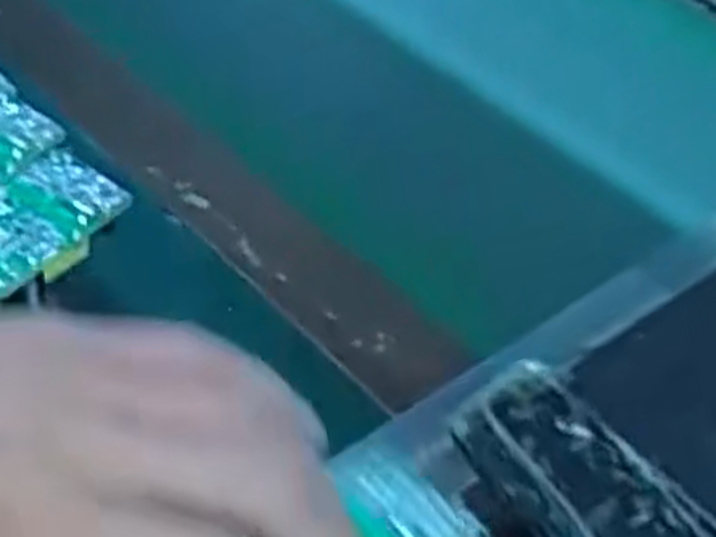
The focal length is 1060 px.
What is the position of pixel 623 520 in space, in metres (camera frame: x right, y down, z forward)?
(0.085, 0.082, 0.350)

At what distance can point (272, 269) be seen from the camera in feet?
1.547

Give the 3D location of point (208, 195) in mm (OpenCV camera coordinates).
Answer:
(-70, -34, 492)

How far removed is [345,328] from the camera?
1.477 ft

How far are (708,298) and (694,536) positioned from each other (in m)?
0.112

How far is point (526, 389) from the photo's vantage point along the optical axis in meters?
0.382

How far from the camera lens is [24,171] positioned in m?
0.365

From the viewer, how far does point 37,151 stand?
14.70 inches

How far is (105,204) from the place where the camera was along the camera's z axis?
35.9cm

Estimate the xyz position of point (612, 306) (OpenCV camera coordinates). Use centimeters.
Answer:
(10.6, 1.7, 46.9)

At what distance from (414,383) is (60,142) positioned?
17.1 cm

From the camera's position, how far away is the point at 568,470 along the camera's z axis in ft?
1.195

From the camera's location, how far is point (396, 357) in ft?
1.454

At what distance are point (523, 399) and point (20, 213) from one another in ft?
0.611

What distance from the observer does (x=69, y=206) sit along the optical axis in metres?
0.351
